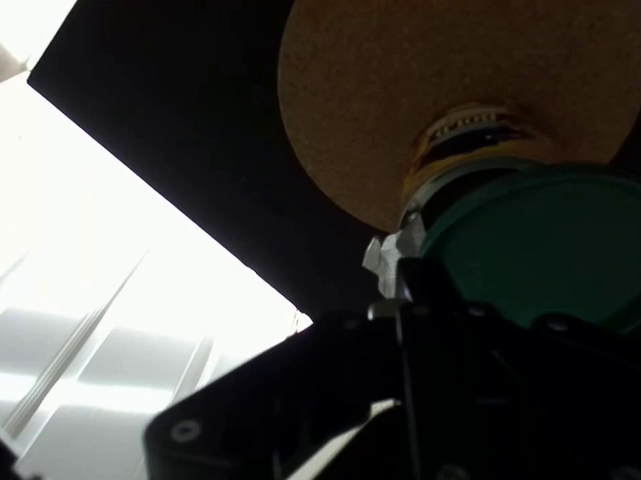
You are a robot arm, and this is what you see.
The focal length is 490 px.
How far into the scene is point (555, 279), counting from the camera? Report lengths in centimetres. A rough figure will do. About 17 centimetres
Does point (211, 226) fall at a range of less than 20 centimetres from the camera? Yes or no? No
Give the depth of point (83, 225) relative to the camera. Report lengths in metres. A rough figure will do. About 0.92 metres
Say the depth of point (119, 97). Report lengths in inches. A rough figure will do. About 11 inches
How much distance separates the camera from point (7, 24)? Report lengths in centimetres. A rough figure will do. About 114 centimetres
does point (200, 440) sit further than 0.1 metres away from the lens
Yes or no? No
